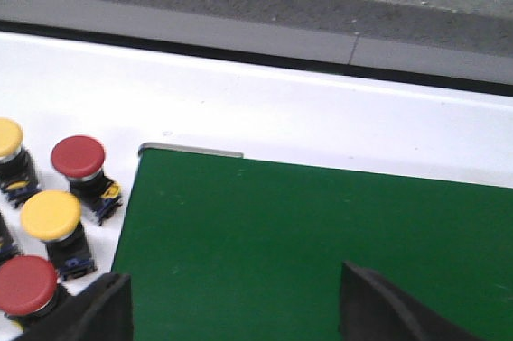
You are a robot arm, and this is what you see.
Before I do anything, I need to know how wide the yellow button at (51, 212) is. Tell me briefly. To fit around the yellow button at (51, 212), the fingers should spread 3.8 centimetres.
